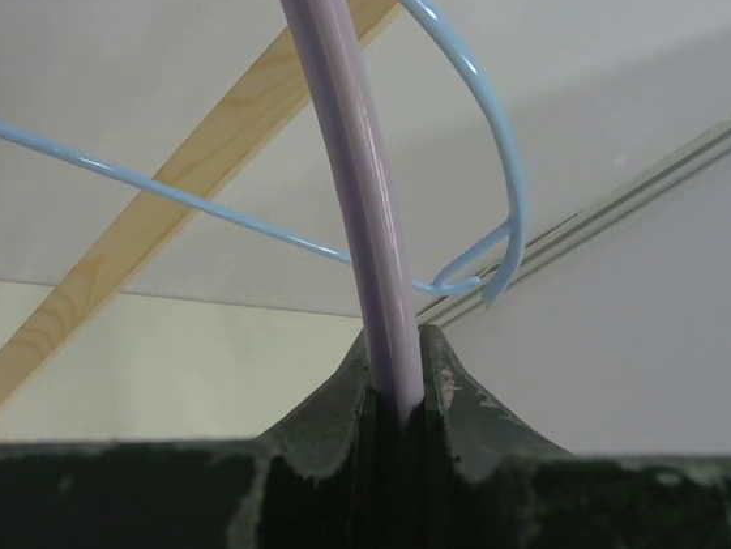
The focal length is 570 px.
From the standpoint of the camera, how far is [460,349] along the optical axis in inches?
35.95

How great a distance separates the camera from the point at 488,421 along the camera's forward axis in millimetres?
84

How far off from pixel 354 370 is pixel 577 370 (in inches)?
29.47

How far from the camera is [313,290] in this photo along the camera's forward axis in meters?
0.752

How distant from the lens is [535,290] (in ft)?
2.754

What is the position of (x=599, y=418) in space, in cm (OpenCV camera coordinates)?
(32.3, 19.9, 75.3)

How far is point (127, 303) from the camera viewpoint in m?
0.608

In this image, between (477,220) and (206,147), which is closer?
(206,147)

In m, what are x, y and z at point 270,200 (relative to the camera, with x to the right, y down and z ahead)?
(-0.091, -0.072, 0.557)

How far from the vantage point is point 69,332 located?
0.333m

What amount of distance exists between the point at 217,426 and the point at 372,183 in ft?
1.880

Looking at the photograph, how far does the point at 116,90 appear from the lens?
39.7 centimetres

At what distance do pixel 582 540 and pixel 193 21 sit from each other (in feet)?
1.315

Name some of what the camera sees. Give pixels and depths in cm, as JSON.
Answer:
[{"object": "wooden rack", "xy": [175, 173], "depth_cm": 26.2}]

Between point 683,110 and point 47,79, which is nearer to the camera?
point 47,79

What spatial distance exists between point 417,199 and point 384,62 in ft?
0.710

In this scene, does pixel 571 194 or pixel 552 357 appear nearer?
pixel 571 194

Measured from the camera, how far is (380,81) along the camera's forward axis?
0.463m
